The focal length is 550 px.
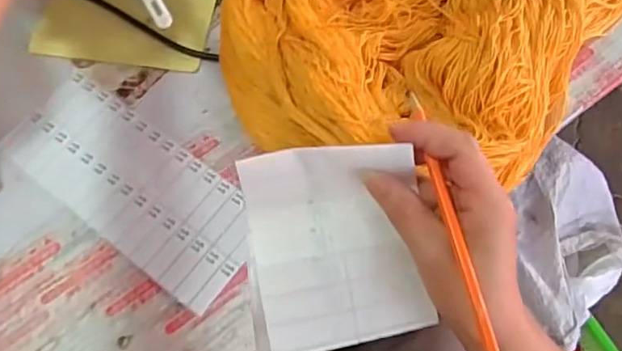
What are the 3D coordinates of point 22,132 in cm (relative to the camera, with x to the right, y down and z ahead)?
(-26.4, -4.0, 52.8)

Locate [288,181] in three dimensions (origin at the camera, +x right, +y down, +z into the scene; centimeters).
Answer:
(-1.3, 0.4, 33.0)

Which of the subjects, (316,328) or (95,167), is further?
(95,167)

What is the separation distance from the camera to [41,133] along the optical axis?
528mm

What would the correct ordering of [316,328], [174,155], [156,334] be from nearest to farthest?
[316,328] < [156,334] < [174,155]

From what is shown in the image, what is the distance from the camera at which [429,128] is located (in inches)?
11.81

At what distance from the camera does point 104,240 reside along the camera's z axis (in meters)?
0.489

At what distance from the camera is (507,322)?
1.005ft

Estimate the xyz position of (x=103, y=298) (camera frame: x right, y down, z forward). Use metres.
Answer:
(-0.169, 0.101, 0.471)

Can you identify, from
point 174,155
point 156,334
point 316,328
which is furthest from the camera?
point 174,155

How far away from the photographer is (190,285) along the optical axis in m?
0.470

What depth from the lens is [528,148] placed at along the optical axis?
1.483ft

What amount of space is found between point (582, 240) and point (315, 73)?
636mm

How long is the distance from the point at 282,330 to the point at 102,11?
1.319 feet

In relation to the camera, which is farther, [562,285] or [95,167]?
[562,285]

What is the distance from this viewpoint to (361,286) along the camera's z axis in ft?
1.083

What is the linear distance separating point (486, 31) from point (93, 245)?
0.380 meters

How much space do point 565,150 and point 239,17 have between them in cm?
55.4

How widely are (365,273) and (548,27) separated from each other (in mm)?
289

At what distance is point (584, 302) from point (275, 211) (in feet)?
2.196

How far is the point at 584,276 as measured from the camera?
83.1 cm

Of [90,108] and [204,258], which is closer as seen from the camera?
[204,258]

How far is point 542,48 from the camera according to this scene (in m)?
0.461
